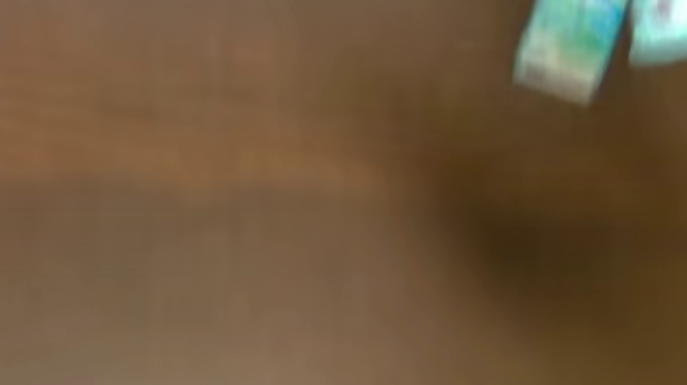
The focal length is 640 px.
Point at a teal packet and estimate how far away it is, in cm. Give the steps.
Position in the image: (582, 0)
Opposite edges: (533, 16), (613, 42)
Span in pixels = √((613 - 533)² + (42 - 16)²) = 84 px
Actual span ≈ 5.1 cm
Depth = focal length · actual span / span in pixels = 640 · 5.1 / 84 = 38.9 cm
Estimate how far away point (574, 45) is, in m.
0.39
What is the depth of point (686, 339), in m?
0.37
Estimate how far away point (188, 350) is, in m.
0.36
